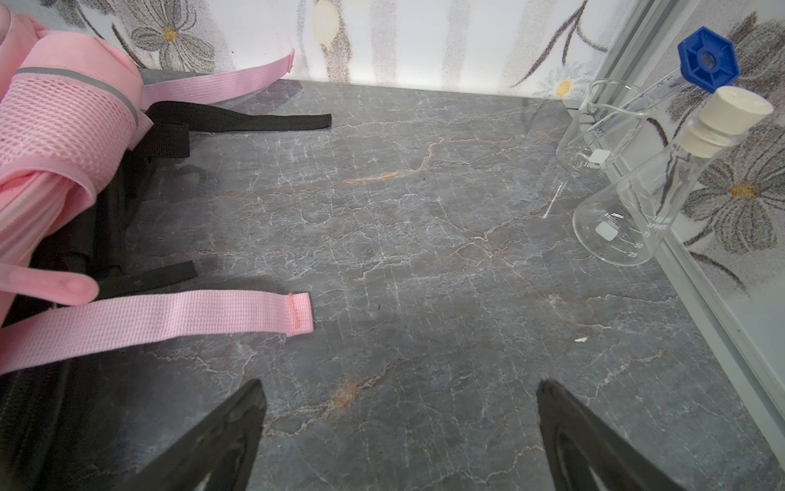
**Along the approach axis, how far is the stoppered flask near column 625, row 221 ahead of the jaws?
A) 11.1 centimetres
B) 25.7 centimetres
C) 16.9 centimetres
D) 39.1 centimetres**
C)

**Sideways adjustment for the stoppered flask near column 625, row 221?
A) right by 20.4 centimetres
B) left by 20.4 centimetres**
A)

